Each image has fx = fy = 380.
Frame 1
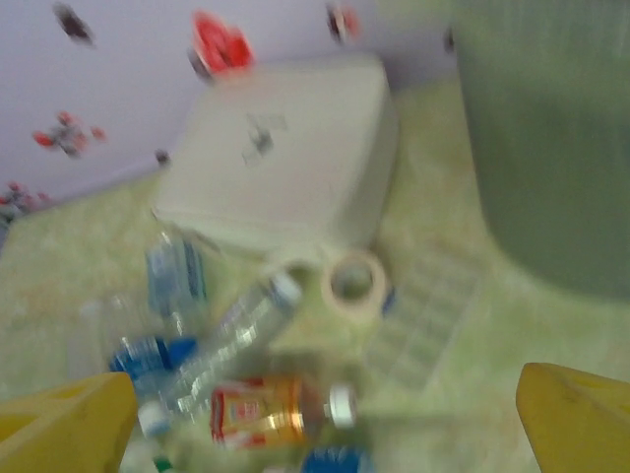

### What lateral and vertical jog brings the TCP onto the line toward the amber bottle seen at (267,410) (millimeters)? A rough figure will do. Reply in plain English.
Along its own axes, the gripper should go toward the amber bottle seen at (267,410) by 46 millimetres to the left and 203 millimetres down.

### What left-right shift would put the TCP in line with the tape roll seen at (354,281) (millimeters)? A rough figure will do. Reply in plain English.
The sideways correction needed to align the end effector with the tape roll seen at (354,281) is 35 millimetres to the right.

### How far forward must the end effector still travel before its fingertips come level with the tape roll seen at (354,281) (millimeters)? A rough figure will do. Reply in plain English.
To be level with the tape roll seen at (354,281), the gripper must still advance 258 millimetres.

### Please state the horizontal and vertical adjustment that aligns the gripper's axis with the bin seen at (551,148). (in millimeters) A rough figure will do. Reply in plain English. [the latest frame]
The lateral and vertical move bringing the gripper in line with the bin seen at (551,148) is 115 millimetres to the right and 33 millimetres up.

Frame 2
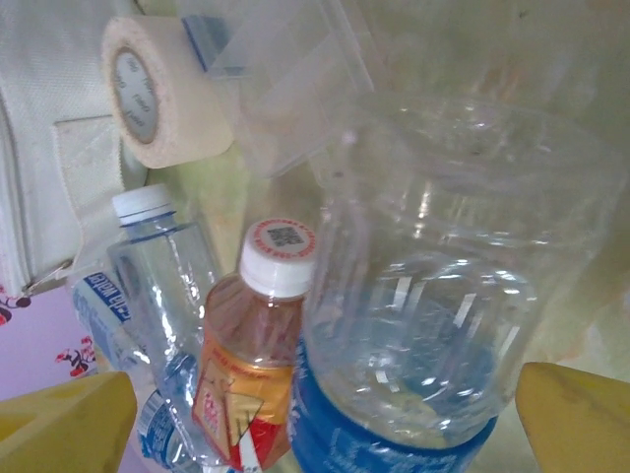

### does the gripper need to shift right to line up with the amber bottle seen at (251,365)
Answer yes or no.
No.

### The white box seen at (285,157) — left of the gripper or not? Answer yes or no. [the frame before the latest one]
Yes.

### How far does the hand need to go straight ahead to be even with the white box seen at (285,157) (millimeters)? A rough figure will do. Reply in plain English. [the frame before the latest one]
The axial distance from the jaws to the white box seen at (285,157) is 333 millimetres.

